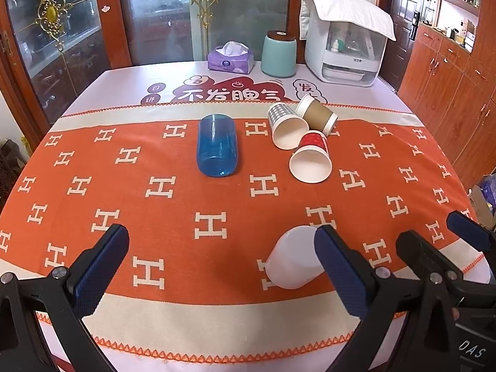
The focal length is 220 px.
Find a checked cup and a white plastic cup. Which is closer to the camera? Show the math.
Checked cup: at (286, 126), depth ~ 40.4 cm
White plastic cup: at (293, 260), depth ~ 19.8 cm
Compare the depths: 19.8 < 40.4
Closer to the camera: white plastic cup
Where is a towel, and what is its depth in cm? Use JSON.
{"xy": [354, 12], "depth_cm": 46.0}
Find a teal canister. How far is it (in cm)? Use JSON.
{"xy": [279, 54], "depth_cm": 60.9}
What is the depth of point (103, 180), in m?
0.38
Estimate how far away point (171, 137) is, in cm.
46.4
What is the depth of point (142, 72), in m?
0.72
